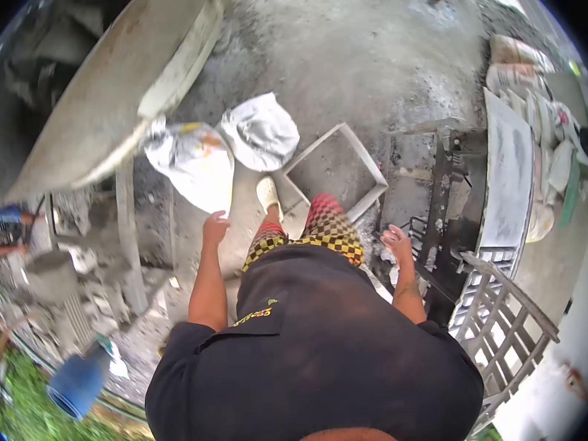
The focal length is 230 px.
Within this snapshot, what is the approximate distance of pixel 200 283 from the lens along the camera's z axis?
0.455m

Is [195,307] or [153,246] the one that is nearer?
[195,307]

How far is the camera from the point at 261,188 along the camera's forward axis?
1249 mm

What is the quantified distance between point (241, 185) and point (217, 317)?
3.039 feet

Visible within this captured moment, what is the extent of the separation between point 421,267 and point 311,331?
36.29 inches

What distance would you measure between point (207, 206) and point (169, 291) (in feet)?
2.193

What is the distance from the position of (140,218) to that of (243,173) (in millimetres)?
777

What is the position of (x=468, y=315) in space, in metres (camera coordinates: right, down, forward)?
(0.591, 0.305, 0.538)

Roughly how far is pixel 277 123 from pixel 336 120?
408mm

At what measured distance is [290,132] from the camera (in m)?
1.069

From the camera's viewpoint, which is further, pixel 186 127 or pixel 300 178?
pixel 300 178

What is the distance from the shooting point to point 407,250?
576 millimetres

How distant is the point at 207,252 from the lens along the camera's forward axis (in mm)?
545

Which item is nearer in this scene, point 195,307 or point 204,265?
point 195,307

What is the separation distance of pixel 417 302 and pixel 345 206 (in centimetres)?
99.0

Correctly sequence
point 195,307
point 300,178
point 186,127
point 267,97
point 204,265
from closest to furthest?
point 195,307 < point 204,265 < point 186,127 < point 267,97 < point 300,178

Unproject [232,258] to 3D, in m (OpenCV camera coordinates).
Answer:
(-0.378, 0.234, 1.333)

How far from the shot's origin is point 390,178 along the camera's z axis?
1369 mm

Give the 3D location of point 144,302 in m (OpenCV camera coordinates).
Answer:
(-0.747, 0.401, 0.897)

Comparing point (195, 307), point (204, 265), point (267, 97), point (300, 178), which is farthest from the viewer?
point (300, 178)

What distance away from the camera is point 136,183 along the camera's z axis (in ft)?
3.910

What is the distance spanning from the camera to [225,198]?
3.958 feet

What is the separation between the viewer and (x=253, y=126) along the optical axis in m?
0.985
